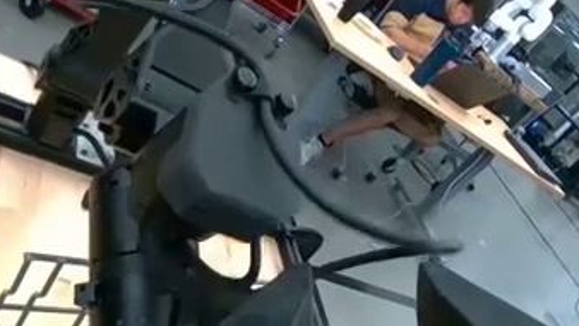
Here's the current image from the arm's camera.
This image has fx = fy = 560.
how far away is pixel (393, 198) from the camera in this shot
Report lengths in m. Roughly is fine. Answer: 3.46 metres
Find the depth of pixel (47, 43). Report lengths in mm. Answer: 2298 millimetres
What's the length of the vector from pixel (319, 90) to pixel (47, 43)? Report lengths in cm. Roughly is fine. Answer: 121 centimetres
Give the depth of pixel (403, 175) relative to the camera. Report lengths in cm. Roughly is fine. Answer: 371 centimetres
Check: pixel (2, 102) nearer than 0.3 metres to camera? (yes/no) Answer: no
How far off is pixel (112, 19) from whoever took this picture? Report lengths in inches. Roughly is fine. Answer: 22 inches
